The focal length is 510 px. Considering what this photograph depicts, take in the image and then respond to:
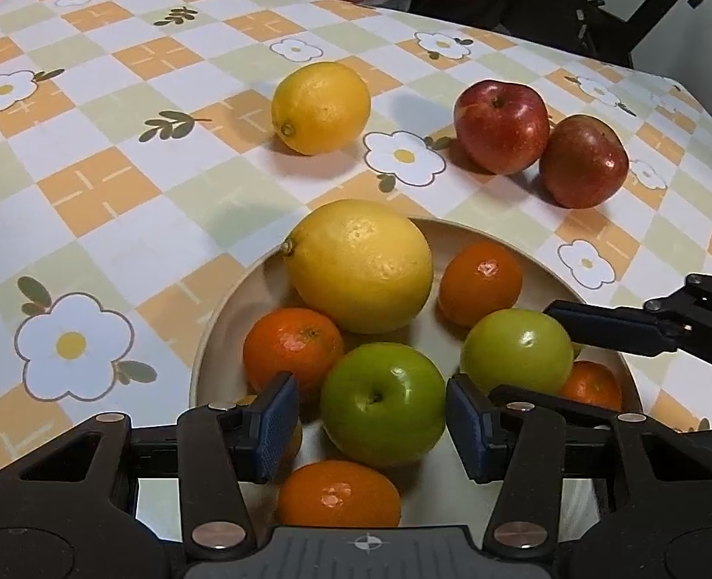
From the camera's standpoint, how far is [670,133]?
0.463 metres

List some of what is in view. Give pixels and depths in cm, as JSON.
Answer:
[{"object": "exercise bike", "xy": [562, 3], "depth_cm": 105.2}, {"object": "large lemon", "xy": [360, 266], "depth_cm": 19.3}, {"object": "checked flower tablecloth", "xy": [72, 184], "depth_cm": 25.3}, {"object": "smaller lemon", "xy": [322, 109], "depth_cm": 27.3}, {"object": "cream plate", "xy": [207, 349], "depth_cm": 18.6}]

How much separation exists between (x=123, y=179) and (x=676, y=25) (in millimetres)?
1527

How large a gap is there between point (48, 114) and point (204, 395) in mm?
239

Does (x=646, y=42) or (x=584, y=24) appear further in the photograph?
(x=646, y=42)

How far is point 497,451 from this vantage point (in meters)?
0.104

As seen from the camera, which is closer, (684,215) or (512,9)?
(684,215)

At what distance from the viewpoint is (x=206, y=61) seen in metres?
0.352

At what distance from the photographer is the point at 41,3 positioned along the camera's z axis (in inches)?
14.79

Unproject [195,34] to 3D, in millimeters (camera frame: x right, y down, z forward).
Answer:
(-135, -210, 375)

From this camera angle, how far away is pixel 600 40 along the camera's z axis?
3.494ft

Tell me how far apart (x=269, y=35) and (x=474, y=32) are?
23.7 centimetres

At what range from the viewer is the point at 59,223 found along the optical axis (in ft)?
0.774

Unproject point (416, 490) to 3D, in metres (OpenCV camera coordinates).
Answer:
(0.024, 0.081, 0.193)

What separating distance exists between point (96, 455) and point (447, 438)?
15.7cm

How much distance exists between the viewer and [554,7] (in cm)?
109.7

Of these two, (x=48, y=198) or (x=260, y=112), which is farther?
(x=260, y=112)

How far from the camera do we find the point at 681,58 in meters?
1.166
